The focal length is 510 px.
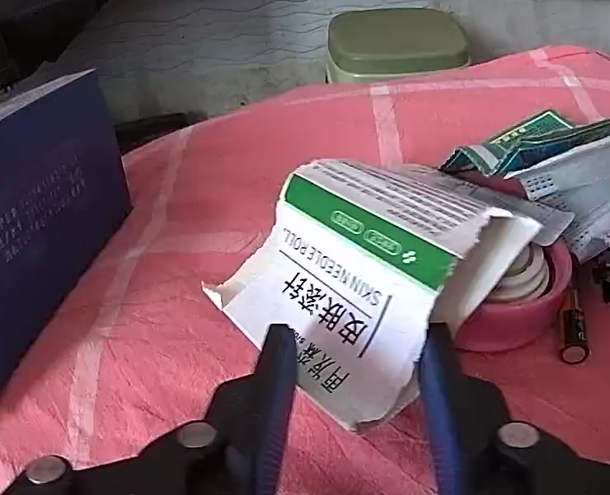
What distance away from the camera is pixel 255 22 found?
0.91 metres

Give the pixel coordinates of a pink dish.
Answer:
(507,323)

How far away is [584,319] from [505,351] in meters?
0.03

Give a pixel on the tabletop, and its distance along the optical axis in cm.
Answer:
(137,389), 13.2 cm

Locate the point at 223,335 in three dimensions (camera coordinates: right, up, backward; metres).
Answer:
(-0.024, -0.025, -0.143)

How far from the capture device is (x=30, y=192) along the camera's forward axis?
0.494 feet

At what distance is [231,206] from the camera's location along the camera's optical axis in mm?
191

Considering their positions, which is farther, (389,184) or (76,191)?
(76,191)

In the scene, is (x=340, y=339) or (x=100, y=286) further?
(x=100, y=286)

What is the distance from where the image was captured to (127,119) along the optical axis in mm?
1090

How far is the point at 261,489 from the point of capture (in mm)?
75

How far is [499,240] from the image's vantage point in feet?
0.39

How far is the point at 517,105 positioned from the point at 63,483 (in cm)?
22.5

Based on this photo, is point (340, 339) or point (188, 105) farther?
point (188, 105)

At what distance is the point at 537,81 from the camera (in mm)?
224

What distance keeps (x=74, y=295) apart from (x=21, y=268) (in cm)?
2.8

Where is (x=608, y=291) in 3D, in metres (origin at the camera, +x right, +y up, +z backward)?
(0.098, -0.016, -0.142)

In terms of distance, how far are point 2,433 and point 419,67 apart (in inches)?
28.37

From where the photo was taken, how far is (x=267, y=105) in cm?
24.1

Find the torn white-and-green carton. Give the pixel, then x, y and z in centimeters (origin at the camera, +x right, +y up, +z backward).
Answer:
[350, 265], at (1.1, -0.4, -12.1)
